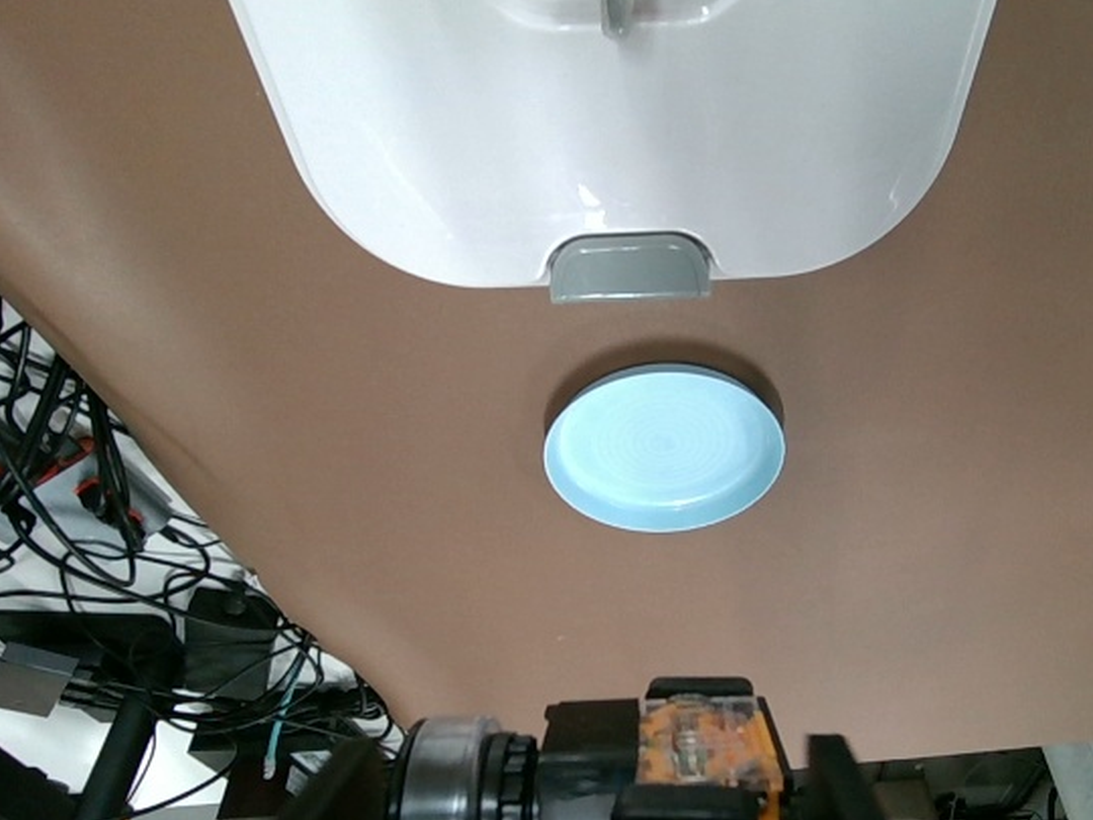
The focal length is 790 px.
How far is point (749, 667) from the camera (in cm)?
93.7
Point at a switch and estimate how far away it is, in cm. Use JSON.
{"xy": [632, 270], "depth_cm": 31.1}
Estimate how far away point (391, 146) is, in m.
0.274
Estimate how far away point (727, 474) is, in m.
0.650
